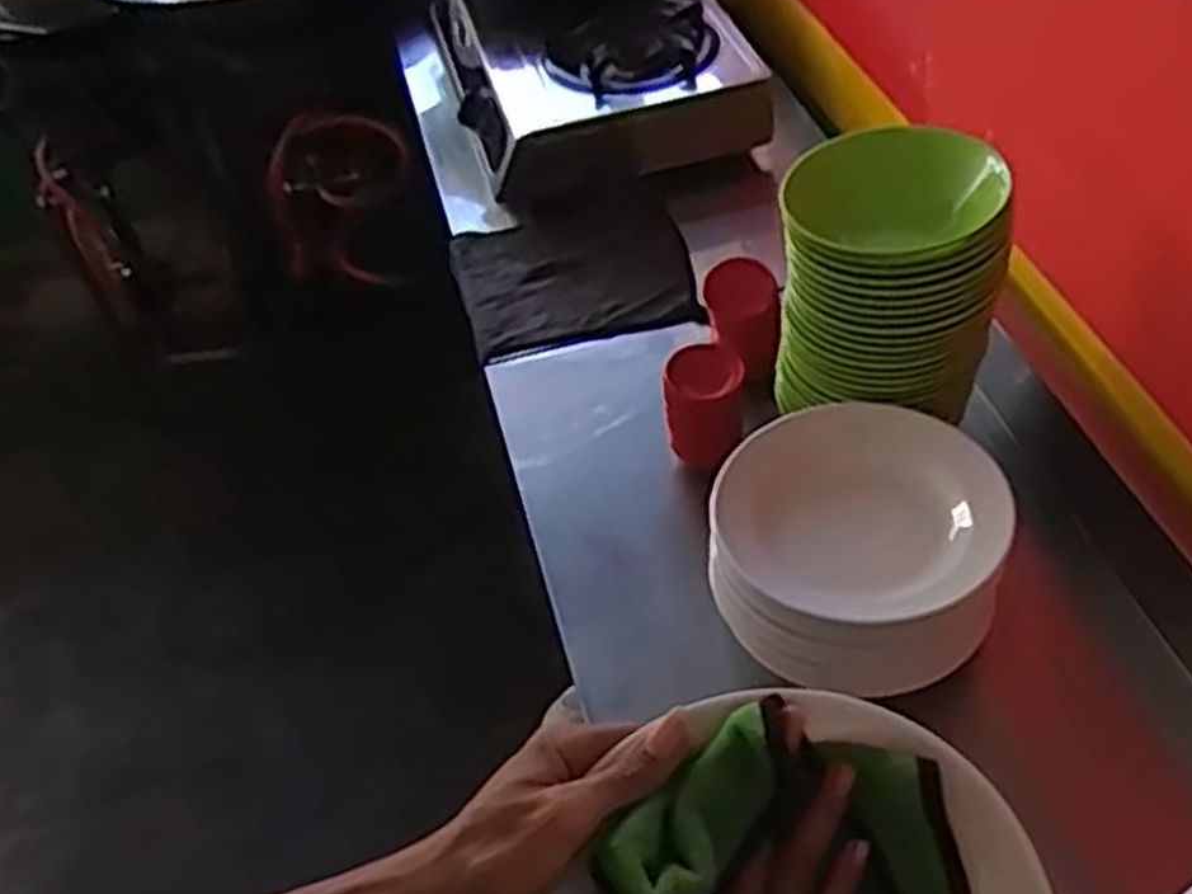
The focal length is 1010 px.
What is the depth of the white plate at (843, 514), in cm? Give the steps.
Endpoints: (709, 514), (1015, 514)
True size ≈ 24.2 cm
Apparent size = 1015 - 709 = 306 px
Distance = focal length × true size / apparent size = 1010 × 24.2 / 306 = 79.9 cm
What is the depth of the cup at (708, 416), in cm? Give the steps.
Endpoints: (705, 342), (704, 475)
True size ≈ 12.7 cm
Apparent size = √((705 - 704)² + (475 - 342)²) = 133 px
Distance = focal length × true size / apparent size = 1010 × 12.7 / 133 = 96.4 cm
